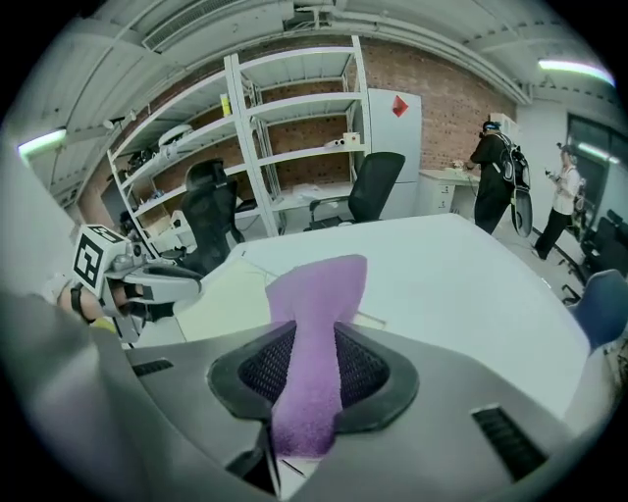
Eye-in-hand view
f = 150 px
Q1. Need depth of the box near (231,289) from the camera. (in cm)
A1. About 29.3 centimeters

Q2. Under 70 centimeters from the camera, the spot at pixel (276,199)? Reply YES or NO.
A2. NO

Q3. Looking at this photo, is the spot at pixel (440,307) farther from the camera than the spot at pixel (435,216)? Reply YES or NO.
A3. NO

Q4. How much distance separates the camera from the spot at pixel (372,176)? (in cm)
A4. About 86.1 centimeters

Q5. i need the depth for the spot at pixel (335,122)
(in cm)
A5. About 142.1 centimeters

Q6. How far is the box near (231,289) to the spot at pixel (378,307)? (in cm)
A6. About 29.6 centimeters

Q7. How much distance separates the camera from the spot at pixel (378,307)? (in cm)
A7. About 22.6 centimeters

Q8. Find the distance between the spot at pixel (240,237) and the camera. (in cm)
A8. About 125.2 centimeters

